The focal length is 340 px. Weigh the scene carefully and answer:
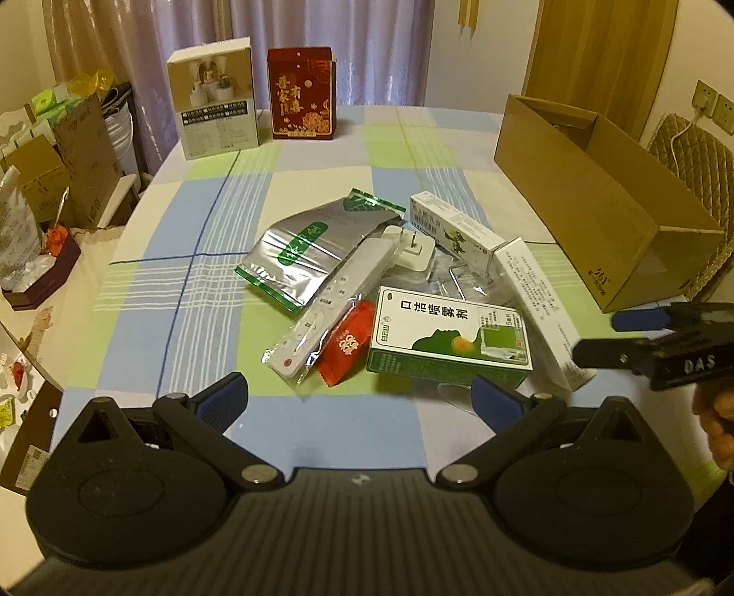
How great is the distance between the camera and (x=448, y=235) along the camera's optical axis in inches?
13.84

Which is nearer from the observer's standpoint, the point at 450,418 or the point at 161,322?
the point at 450,418

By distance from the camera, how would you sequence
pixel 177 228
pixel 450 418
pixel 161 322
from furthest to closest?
pixel 177 228, pixel 161 322, pixel 450 418

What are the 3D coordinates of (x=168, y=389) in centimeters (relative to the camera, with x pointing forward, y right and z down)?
(25.3, -16.6, 8.4)

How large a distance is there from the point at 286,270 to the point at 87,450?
259mm

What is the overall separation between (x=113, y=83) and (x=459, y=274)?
1.634m

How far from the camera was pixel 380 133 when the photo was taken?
0.570 m

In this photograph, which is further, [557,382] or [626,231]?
[626,231]

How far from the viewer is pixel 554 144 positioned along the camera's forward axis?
1.171 ft

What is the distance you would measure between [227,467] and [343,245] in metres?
0.271

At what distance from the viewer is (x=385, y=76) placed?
1.331 metres

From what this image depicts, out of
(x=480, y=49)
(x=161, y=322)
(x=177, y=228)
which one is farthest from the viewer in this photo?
(x=480, y=49)

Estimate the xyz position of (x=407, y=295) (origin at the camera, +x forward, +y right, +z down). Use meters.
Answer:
(0.245, 0.034, 0.002)

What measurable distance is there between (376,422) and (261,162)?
1.380 feet

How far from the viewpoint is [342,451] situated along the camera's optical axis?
0.231 m

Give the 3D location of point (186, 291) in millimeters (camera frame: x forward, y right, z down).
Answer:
(325, -182, -1)

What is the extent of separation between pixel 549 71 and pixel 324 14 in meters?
1.002

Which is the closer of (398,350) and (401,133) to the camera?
(398,350)

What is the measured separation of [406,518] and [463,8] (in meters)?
1.235

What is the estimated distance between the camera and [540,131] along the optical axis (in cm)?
38.0

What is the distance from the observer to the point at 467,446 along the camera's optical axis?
23.4 cm

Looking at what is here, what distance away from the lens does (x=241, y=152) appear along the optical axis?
0.513m

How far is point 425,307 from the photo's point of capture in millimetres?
238
